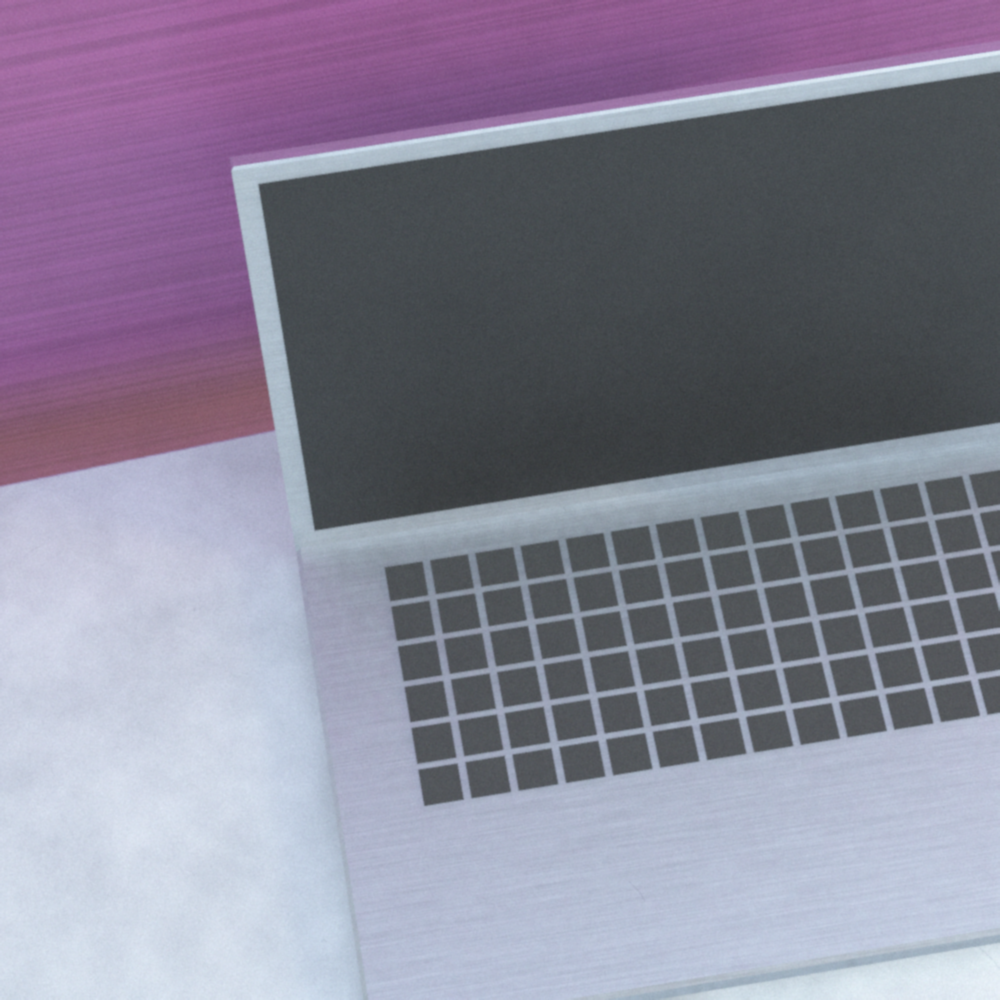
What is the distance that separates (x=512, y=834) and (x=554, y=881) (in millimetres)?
26

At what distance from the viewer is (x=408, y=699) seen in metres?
1.33

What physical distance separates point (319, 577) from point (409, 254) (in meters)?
0.16

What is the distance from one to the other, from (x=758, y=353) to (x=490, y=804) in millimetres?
211

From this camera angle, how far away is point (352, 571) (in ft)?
4.47

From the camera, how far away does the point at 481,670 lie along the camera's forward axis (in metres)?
1.34

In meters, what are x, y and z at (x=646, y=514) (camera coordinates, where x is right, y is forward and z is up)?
(0.061, 1.372, -0.006)

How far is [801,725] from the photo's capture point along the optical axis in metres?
1.32

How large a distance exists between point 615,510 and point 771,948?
207 mm

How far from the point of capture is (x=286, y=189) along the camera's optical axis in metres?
1.24

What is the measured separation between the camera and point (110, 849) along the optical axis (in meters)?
1.31

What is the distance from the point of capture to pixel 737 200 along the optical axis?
50.09 inches

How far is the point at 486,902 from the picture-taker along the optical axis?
4.206 ft

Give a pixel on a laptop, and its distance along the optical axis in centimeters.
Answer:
(651, 526), 136.9 centimeters

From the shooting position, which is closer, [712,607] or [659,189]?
[659,189]

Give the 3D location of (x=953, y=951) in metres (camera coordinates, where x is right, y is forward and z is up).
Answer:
(0.176, 1.277, -0.175)

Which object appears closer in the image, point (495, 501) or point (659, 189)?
point (659, 189)
